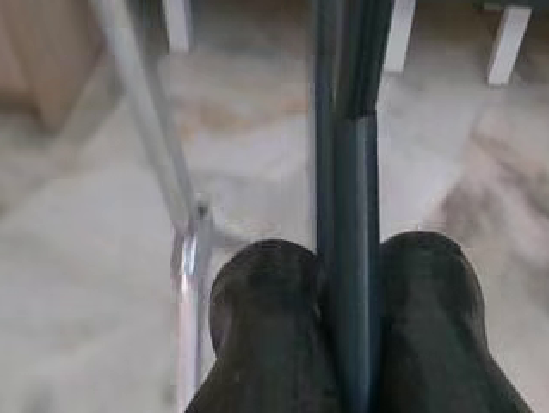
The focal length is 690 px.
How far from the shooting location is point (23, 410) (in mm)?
830

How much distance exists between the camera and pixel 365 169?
0.09m

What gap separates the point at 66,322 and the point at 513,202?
67.6 cm

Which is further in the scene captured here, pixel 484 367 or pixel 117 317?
pixel 117 317

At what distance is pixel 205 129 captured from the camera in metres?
1.17

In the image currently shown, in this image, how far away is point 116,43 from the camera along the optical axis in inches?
16.30

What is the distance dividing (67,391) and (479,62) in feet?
2.98

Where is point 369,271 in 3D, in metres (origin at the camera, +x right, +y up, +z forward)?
(0.011, -0.007, 0.079)

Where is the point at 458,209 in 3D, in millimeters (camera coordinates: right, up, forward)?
(279, -5, 1058)

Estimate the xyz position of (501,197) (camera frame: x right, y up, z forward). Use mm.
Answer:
(349, 14, 1073)

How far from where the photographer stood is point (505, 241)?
1.02 m

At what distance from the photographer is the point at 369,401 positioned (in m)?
0.07

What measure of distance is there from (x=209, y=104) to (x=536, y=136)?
1.810 feet

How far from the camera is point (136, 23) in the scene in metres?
0.41

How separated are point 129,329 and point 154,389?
0.09 m

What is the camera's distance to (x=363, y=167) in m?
0.09

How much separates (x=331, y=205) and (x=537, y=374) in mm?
883

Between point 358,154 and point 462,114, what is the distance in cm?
116.5

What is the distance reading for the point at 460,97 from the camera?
1.23 meters
